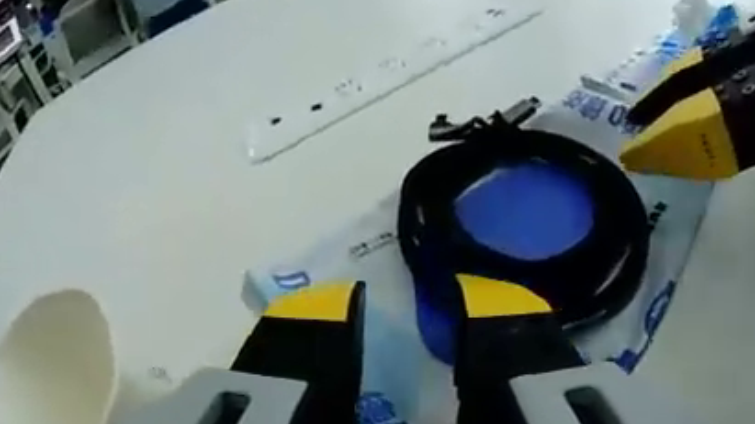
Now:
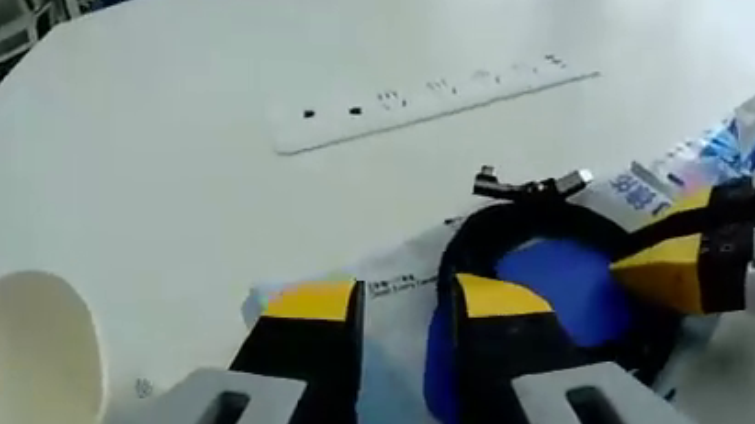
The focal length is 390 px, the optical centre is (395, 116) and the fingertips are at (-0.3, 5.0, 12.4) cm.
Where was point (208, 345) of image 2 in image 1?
[215, 334]
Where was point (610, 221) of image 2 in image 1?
[566, 137]
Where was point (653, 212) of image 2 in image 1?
[608, 117]
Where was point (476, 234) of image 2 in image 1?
[435, 175]
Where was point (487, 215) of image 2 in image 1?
[440, 157]
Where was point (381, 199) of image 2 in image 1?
[350, 173]
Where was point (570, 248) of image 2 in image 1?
[528, 174]
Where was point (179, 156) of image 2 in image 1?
[168, 188]
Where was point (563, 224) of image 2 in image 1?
[520, 148]
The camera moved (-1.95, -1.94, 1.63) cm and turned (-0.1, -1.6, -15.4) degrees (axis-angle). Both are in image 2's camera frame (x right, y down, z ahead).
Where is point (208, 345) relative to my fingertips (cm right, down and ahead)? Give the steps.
Same point in image 1: (215, 334)
Lens distortion: too large to triangulate
Depth ~ 13.3 cm
Right of the camera ~ -8.1 cm
Down from the camera ~ 9.9 cm
Offset = (right, down, depth) - fingertips = (-8.1, 9.9, 13.3) - (-0.3, 5.0, 12.4) = (-7.8, 4.9, 0.9) cm
Between the fingers? no
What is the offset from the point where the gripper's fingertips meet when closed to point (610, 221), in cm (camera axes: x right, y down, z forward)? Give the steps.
Same point in image 1: (566, 137)
Lens distortion: too large to triangulate
Depth ~ 16.8 cm
Right of the camera ~ 10.7 cm
Down from the camera ~ 5.2 cm
Offset = (right, down, depth) - fingertips = (10.7, 5.2, 16.8) - (-0.3, 5.0, 12.4) = (11.0, 0.2, 4.4) cm
Between the fingers? no
